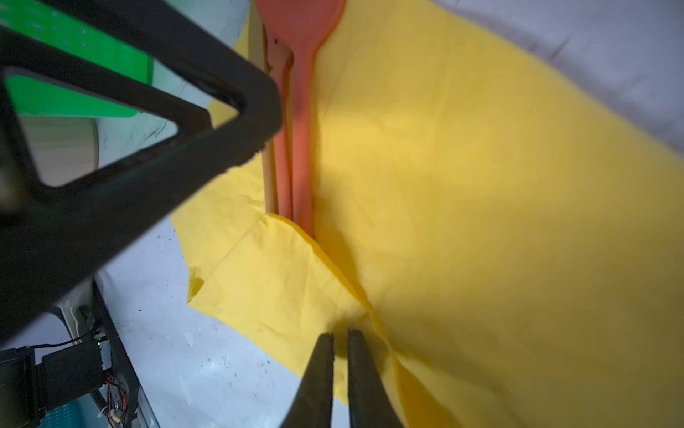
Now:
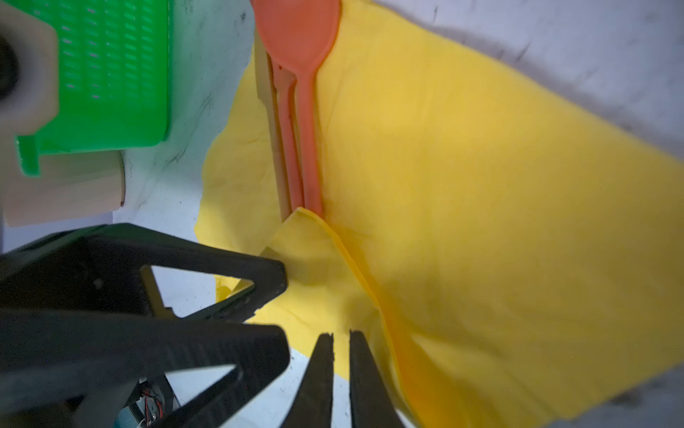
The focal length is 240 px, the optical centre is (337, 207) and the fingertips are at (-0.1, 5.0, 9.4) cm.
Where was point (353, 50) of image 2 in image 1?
[362, 28]
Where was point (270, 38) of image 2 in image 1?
[268, 6]
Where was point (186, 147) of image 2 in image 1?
[166, 122]
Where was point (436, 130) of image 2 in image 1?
[450, 129]
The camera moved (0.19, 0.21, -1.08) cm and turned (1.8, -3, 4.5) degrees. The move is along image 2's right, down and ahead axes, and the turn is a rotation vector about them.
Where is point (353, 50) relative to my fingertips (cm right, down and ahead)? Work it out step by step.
Match in image 1: (362, 28)
Lens distortion: small, but non-square pixels can throw off triangulation
Depth by eye: about 9.8 cm
Right of the camera: about 0.7 cm
Down from the camera: about -6.0 cm
Offset = (right, down, depth) - fingertips = (0.7, -6.0, 9.8) - (-0.1, 5.0, 9.4) = (0.8, -11.0, 0.4) cm
Would the fingertips close on that exact spot? no
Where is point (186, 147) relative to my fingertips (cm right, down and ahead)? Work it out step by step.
Match in image 1: (166, 122)
Lens distortion: small
Without the rotation = (166, 122) rotated by (-1.8, 3, -4.5) degrees = (180, 146)
Parallax in x = 180 - 186 = -6 px, too small to triangulate
Depth by eye: about 22.6 cm
Right of the camera: about -14.3 cm
Down from the camera: about -5.3 cm
Offset = (right, down, depth) - fingertips = (-14.3, -5.3, 22.6) - (-0.1, 5.0, 9.4) = (-14.2, -10.3, 13.2) cm
Would the fingertips close on that exact spot? no
